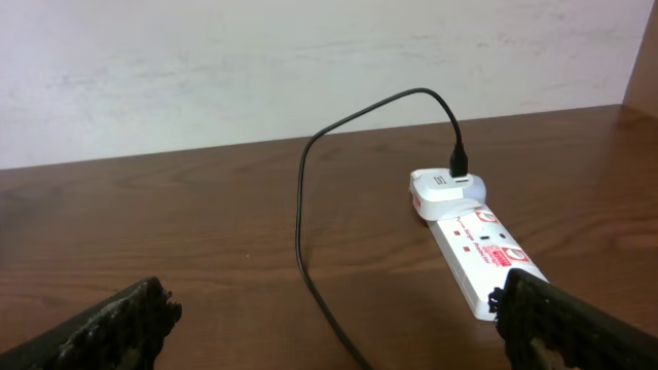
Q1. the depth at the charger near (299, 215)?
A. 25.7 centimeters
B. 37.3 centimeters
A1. B

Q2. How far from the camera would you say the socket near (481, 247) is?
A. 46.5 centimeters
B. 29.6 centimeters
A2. B

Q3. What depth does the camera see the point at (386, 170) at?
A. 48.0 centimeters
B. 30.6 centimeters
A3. A

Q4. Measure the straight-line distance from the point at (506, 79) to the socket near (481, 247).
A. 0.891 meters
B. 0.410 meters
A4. B

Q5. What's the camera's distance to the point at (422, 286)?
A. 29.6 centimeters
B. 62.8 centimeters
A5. A

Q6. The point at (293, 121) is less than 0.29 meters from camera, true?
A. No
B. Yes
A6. A

